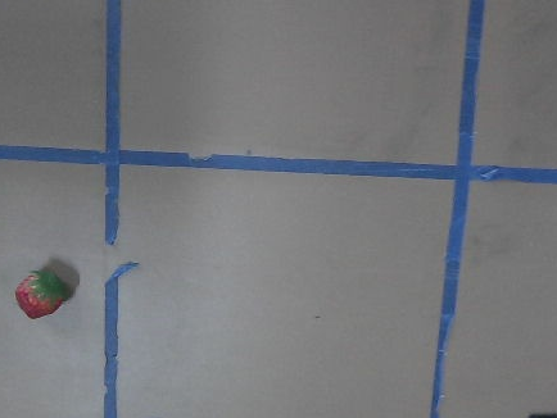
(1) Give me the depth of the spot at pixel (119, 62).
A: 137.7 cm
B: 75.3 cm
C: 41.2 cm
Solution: C
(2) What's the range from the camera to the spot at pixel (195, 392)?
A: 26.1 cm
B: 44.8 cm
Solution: B
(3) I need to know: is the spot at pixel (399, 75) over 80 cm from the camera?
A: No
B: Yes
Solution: A
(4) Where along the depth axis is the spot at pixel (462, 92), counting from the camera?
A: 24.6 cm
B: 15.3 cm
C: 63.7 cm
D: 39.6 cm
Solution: D
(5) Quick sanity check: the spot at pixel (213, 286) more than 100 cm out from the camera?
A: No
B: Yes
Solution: A
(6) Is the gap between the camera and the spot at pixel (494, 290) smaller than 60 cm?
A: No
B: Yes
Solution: B
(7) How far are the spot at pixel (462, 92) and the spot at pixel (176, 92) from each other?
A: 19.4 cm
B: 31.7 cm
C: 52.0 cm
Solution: A
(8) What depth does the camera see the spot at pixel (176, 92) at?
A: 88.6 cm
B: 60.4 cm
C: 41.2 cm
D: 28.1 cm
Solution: C
